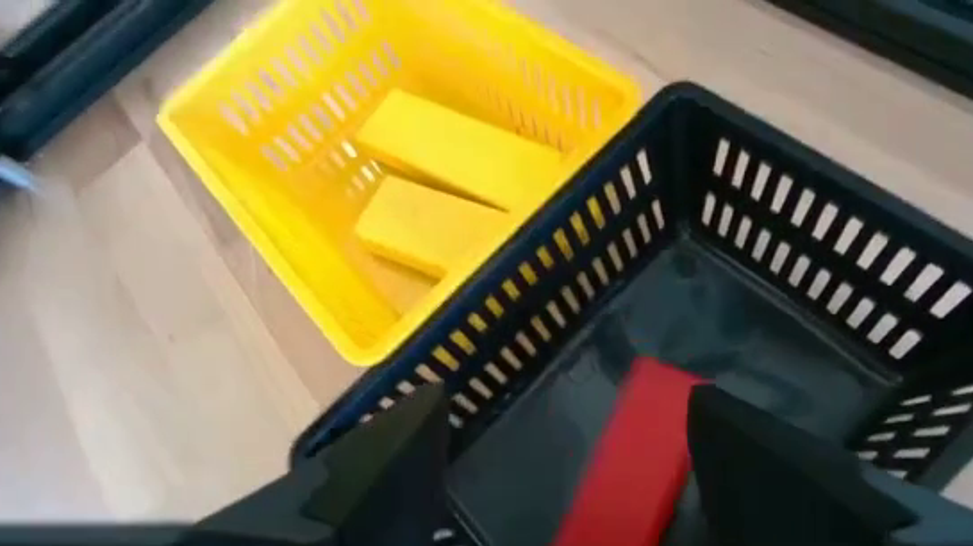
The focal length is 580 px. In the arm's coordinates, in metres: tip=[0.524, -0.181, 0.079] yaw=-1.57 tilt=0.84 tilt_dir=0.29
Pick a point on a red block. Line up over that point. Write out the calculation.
Red block: pixel (623, 471)
Where the gripper would land: (617, 470)
Offset right in the picture ≈ 0.001 m
Offset up in the picture ≈ 0.000 m
Picture right, in the arm's axes = (cos(yaw), sin(yaw)) = (cos(-1.57), sin(-1.57)) = (0.001, -1.000)
Picture up, in the arm's axes = (-sin(yaw), cos(yaw)) = (1.000, 0.001)
Move = offset right × picture right + offset up × picture up = 0.001 × (0.001, -1.000) + 0.000 × (1.000, 0.001) = (0.000, -0.001) m
New position = tip + move = (0.524, -0.181) + (0.000, -0.001) = (0.524, -0.182) m
Distance to move = √(0.000² + (-0.001)²) = 0.001 m
Lined up before moving (within 0.02 m)? 0.001 < 0.02, so yes
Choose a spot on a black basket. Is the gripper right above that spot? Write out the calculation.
Black basket: pixel (838, 288)
Where the gripper would land: (617, 470)
Offset right in the picture ≈ 0.067 m
Offset up in the picture ≈ 0.050 m
Picture right, in the arm's axes = (cos(yaw), sin(yaw)) = (cos(-1.57), sin(-1.57)) = (0.001, -1.000)
Picture up, in the arm's axes = (-sin(yaw), cos(yaw)) = (1.000, 0.001)
Move = offset right × picture right + offset up × picture up = 0.067 × (0.001, -1.000) + 0.050 × (1.000, 0.001) = (0.050, -0.067) m
New position = tip + move = (0.524, -0.181) + (0.050, -0.067) = (0.574, -0.248) m
Distance to move = √(0.050² + (-0.067)²) = 0.084 m
Lined up (within 0.02 m)? 0.084 ≥ 0.02, so no
